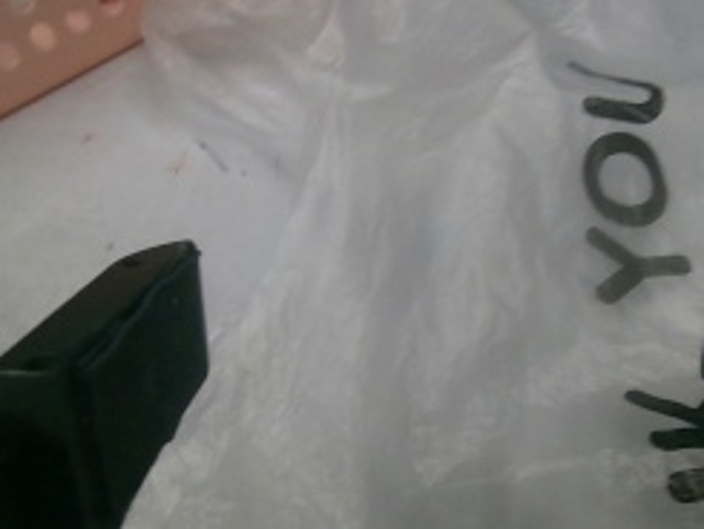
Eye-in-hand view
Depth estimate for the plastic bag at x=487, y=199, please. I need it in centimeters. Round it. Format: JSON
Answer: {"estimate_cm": 19}
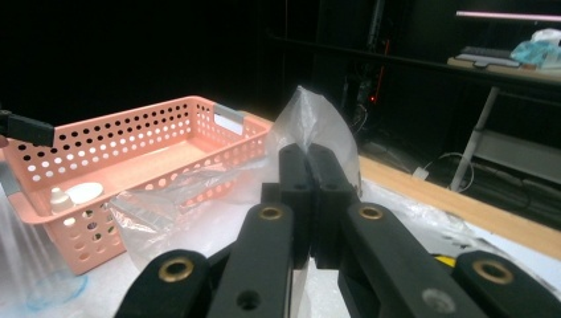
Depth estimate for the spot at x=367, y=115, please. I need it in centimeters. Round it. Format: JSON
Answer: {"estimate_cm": 196}
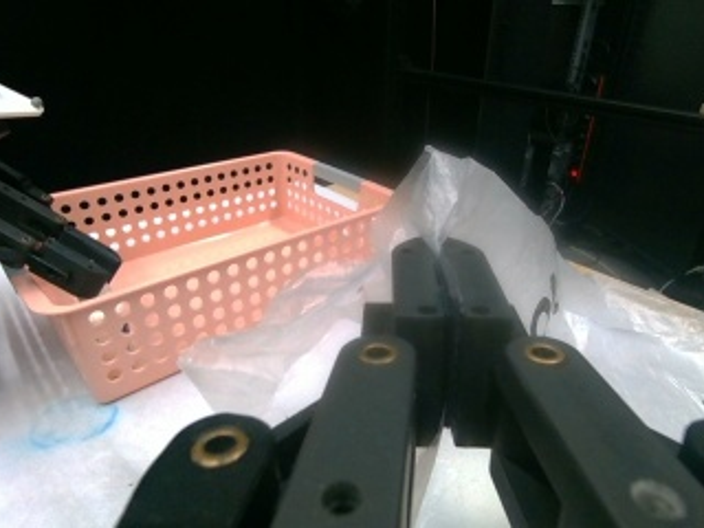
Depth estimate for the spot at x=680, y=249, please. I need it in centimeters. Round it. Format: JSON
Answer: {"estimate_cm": 155}
